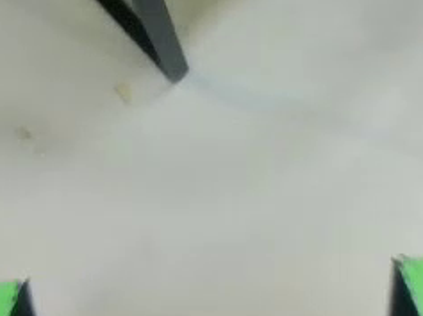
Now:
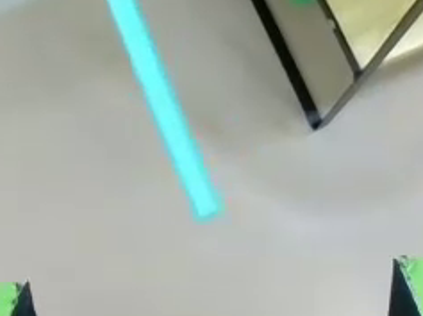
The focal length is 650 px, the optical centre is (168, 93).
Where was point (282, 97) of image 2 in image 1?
[108, 49]
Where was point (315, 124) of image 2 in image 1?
[169, 71]
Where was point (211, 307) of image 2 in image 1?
out of view
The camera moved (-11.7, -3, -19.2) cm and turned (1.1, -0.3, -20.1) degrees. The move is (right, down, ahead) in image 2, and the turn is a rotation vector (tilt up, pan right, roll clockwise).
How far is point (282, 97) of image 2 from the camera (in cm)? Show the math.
In image 1: (108, 49)
Lens distortion: small
Corrected for the turn = (108, 49) rotated by (-1.1, 0.3, 20.1) degrees = (128, 44)
Parallax in x = 128 - 282 = -154 px
Pixels from centre = 128 - 168 = -40 px
Depth = (focal length · move right - pixels from centre · move ahead) / parallax = (650 · (-11.7) - (-40) · (-19.2)) / (-154) = (-7605 - 768) / (-154) = -8373 / (-154) = 54.4 cm
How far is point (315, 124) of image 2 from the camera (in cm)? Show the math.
In image 1: (169, 71)
Lens distortion: small
Corrected for the turn = (169, 71) rotated by (-1.1, 0.3, 20.1) degrees = (178, 86)
Parallax in x = 178 - 315 = -137 px
Pixels from centre = 178 - 168 = 10 px
Depth = (focal length · move right - pixels from centre · move ahead) / parallax = (650 · (-11.7) - 10 · (-19.2)) / (-137) = (-7605 - (-192)) / (-137) = -7413 / (-137) = 54.1 cm
